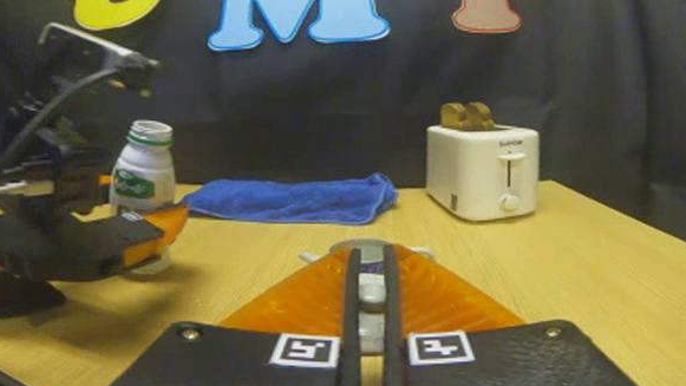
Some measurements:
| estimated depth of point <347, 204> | 59cm |
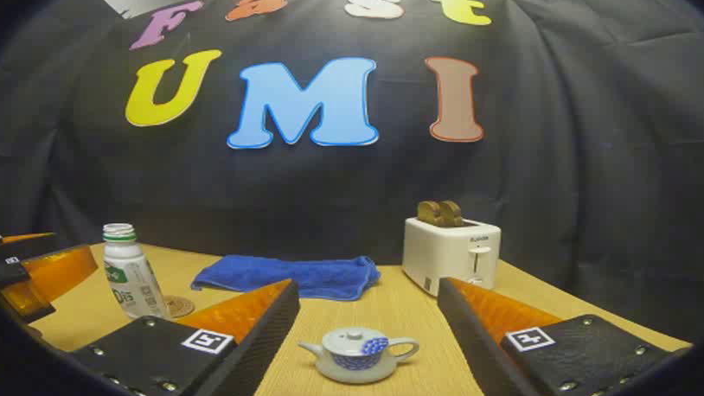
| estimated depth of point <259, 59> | 64cm |
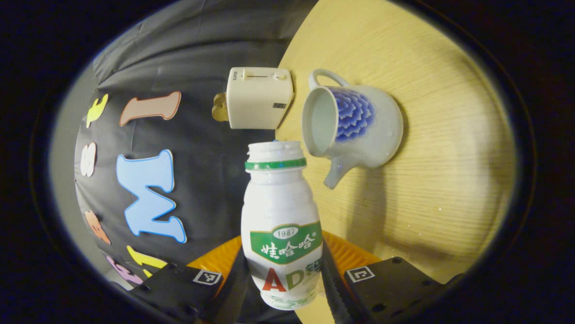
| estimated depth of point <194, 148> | 47cm |
